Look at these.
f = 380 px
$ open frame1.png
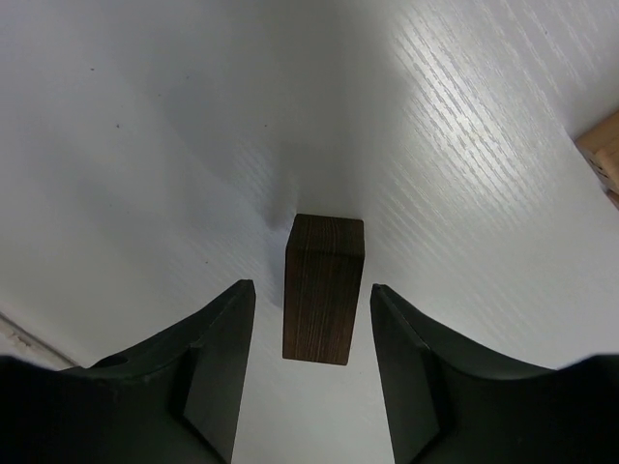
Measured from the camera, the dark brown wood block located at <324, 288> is 14.4 centimetres away.
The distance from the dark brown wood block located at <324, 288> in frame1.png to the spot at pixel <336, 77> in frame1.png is 7.7 centimetres.
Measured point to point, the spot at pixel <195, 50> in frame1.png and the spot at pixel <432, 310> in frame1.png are 15.1 centimetres apart.
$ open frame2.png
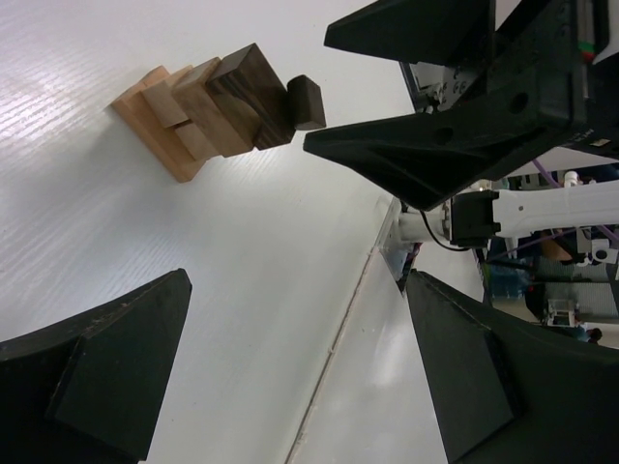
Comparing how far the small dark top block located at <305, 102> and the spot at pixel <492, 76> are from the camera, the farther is the small dark top block located at <305, 102>.
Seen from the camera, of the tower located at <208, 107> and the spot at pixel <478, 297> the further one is the spot at pixel <478, 297>.
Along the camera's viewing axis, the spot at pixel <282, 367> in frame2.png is 38.9 centimetres out.
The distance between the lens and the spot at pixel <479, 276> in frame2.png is 112.3 centimetres.
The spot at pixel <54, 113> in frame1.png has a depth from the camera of 15.1 centimetres.
